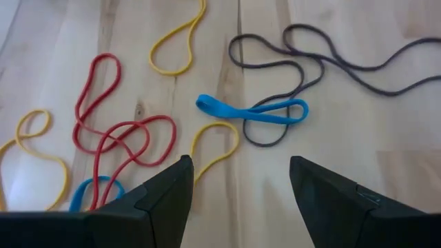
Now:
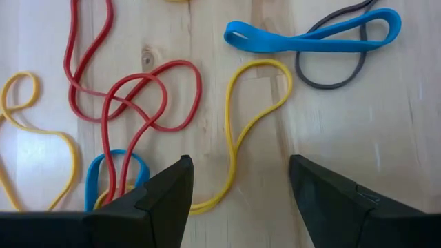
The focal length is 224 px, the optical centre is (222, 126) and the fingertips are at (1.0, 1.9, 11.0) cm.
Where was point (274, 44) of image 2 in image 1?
[229, 112]
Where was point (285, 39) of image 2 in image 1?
[236, 110]
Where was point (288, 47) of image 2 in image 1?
[238, 116]
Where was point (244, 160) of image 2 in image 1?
[200, 192]
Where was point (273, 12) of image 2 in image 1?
[232, 91]
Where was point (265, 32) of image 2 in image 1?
[223, 103]
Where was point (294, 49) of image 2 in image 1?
[242, 117]
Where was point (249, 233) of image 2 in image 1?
out of view
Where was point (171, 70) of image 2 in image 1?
[155, 121]
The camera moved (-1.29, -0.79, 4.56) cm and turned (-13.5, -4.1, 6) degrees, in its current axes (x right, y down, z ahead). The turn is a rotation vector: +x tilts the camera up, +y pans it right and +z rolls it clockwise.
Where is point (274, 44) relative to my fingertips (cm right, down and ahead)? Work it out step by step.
Same point in image 1: (229, 112)
Lens distortion: small
With the camera's turn undone = (229, 112) rotated by (13.5, 4.1, -6) degrees = (241, 55)
Shift in x = 241 - 274 = -33 px
Pixels from centre = 241 - 222 = 19 px
Depth = (focal length * move right - pixels from centre * move ahead) / shift = (224 * (-1.29) - 19 * 4.56) / (-33) = (-288.96 - 86.64) / (-33) = -375.6 / (-33) = 11.4 cm
Right of the camera = (x - centre x) * depth / focal length = (274 - 222) * 11.4 / 224 = 2.6 cm
Down from the camera = (y - centre y) * depth / focal length = (44 - 126) * 11.4 / 224 = -4.2 cm
From the fingertips = (right, down, depth) - fingertips = (2.6, -4.2, 11.4) - (1.0, 1.9, 11.0) = (1.6, -6.1, 0.4) cm
Would closing now pinch that exact spot? no
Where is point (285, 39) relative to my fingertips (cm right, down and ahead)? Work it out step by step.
Same point in image 1: (236, 110)
Lens distortion: small
With the camera's turn undone = (236, 110) rotated by (13.5, 4.1, -6) degrees = (249, 52)
Shift in x = 249 - 285 = -36 px
Pixels from centre = 249 - 222 = 27 px
Depth = (focal length * move right - pixels from centre * move ahead) / shift = (224 * (-1.29) - 27 * 4.56) / (-36) = (-288.96 - 123.12) / (-36) = -412.08 / (-36) = 11.4 cm
Right of the camera = (x - centre x) * depth / focal length = (285 - 222) * 11.4 / 224 = 3.2 cm
Down from the camera = (y - centre y) * depth / focal length = (39 - 126) * 11.4 / 224 = -4.4 cm
From the fingertips = (right, down, depth) - fingertips = (3.2, -4.4, 11.4) - (1.0, 1.9, 11.0) = (2.2, -6.3, 0.4) cm
Would closing now pinch that exact spot? no
